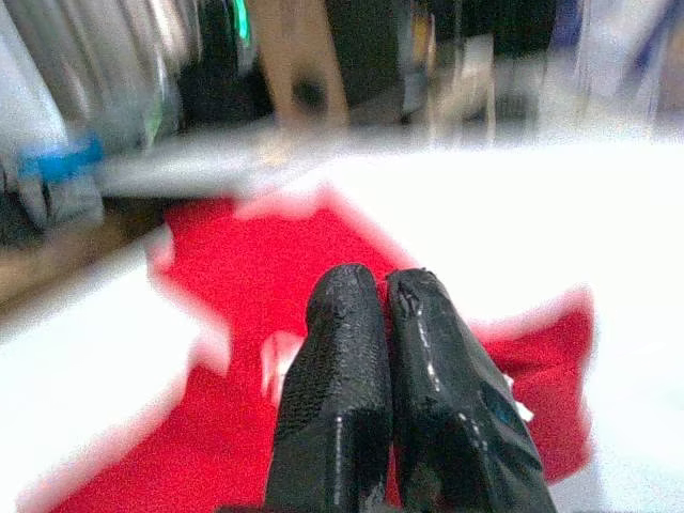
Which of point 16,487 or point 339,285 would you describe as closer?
point 339,285

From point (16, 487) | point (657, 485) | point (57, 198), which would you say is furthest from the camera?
point (57, 198)

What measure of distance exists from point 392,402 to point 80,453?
0.313 meters

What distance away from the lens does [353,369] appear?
0.062 metres

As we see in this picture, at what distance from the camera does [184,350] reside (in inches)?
14.82

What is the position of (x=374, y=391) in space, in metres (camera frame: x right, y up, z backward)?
(0.004, -0.018, -0.059)

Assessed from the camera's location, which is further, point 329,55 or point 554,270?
point 329,55

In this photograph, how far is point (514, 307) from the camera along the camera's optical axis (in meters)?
0.326

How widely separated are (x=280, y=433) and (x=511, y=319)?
11.14 inches

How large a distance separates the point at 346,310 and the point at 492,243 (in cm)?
37.6

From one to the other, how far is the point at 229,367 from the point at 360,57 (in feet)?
2.489

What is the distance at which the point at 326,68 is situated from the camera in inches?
34.05

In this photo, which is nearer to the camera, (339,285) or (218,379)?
(339,285)

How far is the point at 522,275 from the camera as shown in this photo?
36.3 cm

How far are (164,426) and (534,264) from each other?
0.311 metres

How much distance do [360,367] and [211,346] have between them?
33.0 centimetres

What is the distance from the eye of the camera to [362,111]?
3.022 ft

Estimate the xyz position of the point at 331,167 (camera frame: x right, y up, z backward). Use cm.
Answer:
(-2.4, 16.1, -77.0)

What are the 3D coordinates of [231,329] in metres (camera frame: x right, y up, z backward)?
(-0.098, -0.060, -0.375)

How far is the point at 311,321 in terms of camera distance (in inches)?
3.14

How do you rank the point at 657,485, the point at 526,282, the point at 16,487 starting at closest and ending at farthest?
the point at 657,485
the point at 16,487
the point at 526,282

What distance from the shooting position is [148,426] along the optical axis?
29.7 centimetres

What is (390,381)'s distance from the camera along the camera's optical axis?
6.9 centimetres
